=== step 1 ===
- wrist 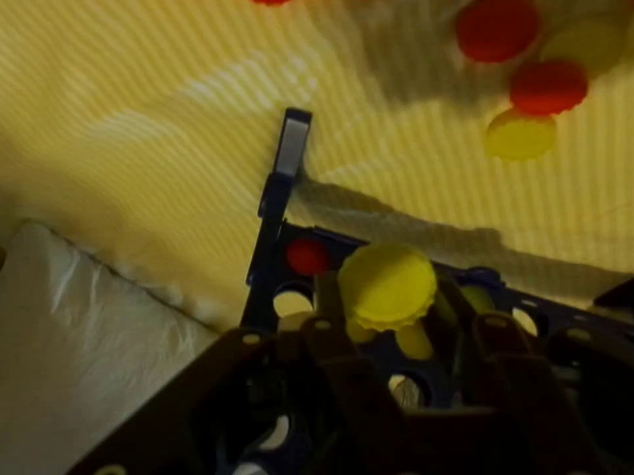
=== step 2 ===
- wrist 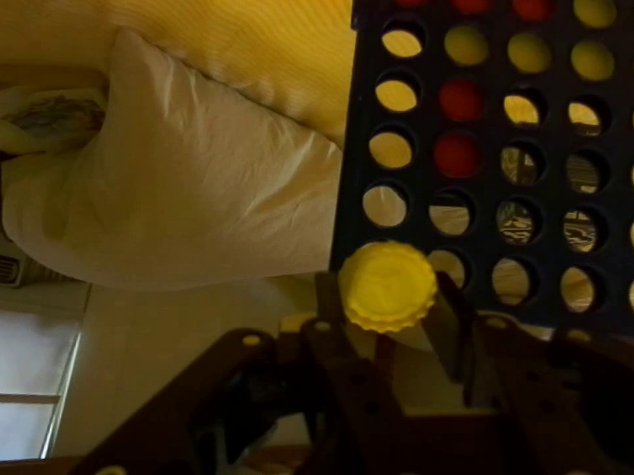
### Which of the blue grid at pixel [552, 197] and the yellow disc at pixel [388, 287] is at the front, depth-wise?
The yellow disc.

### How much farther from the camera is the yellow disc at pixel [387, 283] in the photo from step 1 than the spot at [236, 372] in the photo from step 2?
4.2 centimetres.

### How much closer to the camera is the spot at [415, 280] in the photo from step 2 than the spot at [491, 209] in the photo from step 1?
14.2 centimetres.

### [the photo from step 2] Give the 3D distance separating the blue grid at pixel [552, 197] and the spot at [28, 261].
~120.3 centimetres.

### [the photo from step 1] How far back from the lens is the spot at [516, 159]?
~25.1 centimetres.

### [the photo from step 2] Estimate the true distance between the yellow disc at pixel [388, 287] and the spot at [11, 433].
~127.4 centimetres.

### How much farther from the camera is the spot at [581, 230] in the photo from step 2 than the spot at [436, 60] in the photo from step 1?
4.6 centimetres.

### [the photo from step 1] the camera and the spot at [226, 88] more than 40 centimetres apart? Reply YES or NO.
NO.

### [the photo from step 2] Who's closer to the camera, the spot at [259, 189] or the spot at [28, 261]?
The spot at [259, 189].

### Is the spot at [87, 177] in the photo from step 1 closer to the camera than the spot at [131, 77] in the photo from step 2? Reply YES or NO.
YES.

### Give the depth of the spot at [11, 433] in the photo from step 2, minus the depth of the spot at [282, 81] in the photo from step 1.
85.3 centimetres.

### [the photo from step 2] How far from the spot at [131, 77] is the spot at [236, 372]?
~41.3 centimetres.

